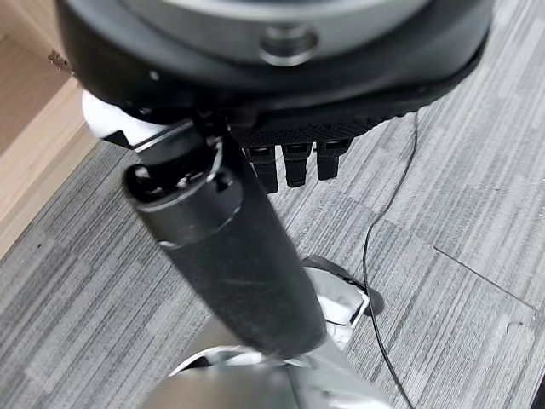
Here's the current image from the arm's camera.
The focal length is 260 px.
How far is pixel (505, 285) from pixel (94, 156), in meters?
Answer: About 0.980 m apart.
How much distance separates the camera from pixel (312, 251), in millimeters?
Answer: About 579 mm.
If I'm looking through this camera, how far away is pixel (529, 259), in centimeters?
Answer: Its depth is about 57.5 cm.
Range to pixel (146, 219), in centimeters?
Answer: 6.3 cm or so.
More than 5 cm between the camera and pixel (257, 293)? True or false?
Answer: True
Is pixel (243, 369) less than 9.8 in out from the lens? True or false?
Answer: True
